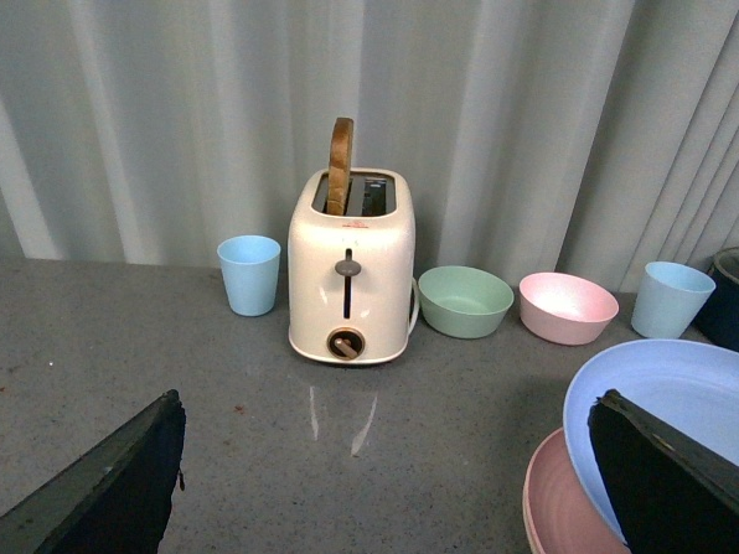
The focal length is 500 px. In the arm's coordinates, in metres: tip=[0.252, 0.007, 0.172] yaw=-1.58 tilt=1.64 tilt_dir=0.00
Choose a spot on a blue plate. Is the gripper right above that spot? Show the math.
Blue plate: at (682, 381)
Going straight down, the gripper lands: below the picture
Error right in the picture ≈ 0.280 m
Error up in the picture ≈ 0.257 m
Picture right, in the arm's axes = (cos(yaw), sin(yaw)) = (cos(-1.58), sin(-1.58)) = (-0.009, -1.000)
Picture up, in the arm's axes = (-sin(yaw), cos(yaw)) = (1.000, -0.009)
Move = error right × picture right + error up × picture up = 0.280 × (-0.009, -1.000) + 0.257 × (1.000, -0.009) = (0.254, -0.282) m
Goal = tip + move = (0.252, 0.007) + (0.254, -0.282) = (0.506, -0.275) m
Distance to move = √(0.254² + (-0.282)²) = 0.380 m
Lined up (within 0.02 m)? 0.380 ≥ 0.02, so no
